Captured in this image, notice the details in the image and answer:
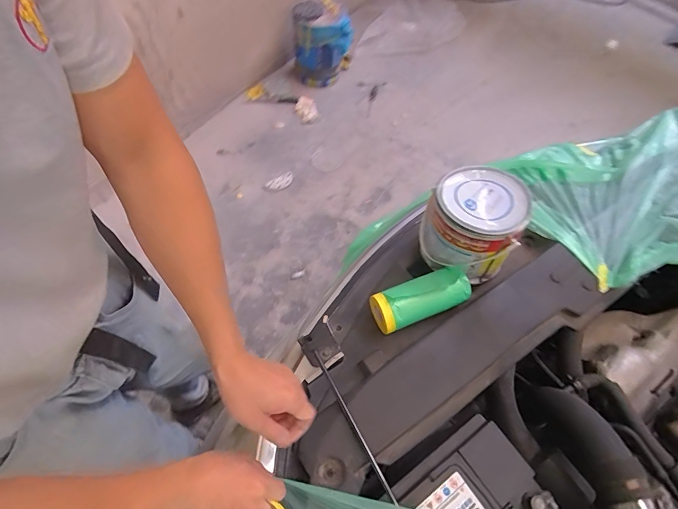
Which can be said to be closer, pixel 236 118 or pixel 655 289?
pixel 655 289

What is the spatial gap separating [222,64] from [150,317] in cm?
168.2

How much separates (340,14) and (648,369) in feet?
5.954

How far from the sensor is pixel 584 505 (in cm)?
55.9

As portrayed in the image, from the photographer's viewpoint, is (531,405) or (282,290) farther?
(282,290)

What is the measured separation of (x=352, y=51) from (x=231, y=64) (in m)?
0.661

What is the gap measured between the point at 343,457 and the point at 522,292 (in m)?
0.421

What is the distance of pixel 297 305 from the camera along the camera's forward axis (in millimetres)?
1384

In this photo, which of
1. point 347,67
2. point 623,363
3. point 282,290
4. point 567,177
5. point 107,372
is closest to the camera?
point 107,372

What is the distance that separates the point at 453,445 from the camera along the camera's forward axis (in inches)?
21.60

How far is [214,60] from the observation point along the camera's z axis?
1.881m

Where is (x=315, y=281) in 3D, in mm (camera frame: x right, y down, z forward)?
(-90, 104, 1440)

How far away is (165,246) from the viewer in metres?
0.382

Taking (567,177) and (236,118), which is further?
(236,118)

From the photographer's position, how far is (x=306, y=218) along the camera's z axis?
5.223 ft

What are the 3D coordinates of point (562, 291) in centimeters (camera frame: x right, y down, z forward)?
(39.9, 6.6, 66.2)

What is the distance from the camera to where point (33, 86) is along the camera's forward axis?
0.220m

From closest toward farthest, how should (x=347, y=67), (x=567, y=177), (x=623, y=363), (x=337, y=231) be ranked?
1. (x=623, y=363)
2. (x=567, y=177)
3. (x=337, y=231)
4. (x=347, y=67)

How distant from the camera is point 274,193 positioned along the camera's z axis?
1656 millimetres

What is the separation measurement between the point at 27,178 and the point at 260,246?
128.2cm

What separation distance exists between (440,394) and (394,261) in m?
0.258

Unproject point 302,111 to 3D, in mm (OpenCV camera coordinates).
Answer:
(-181, -702, 1824)

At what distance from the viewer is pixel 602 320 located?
0.814m
